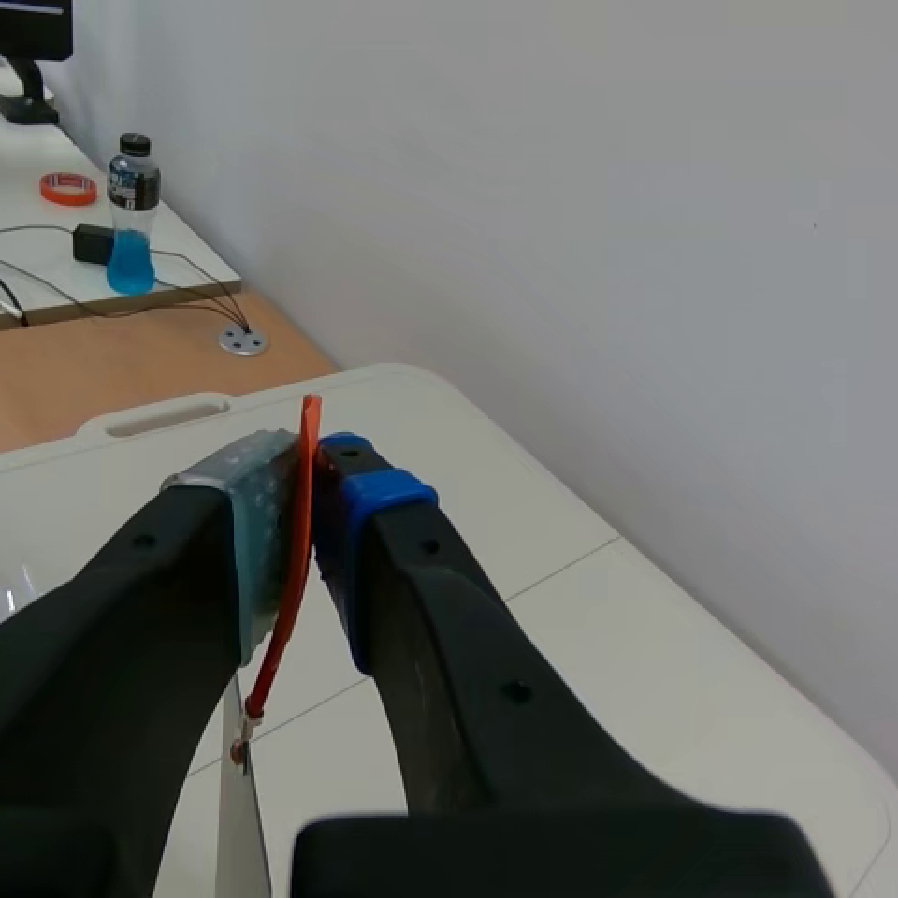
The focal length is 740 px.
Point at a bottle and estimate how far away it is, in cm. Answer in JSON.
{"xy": [133, 176], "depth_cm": 96.3}
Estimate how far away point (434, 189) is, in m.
0.826
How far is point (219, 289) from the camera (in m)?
1.143
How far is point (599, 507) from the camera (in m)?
0.780
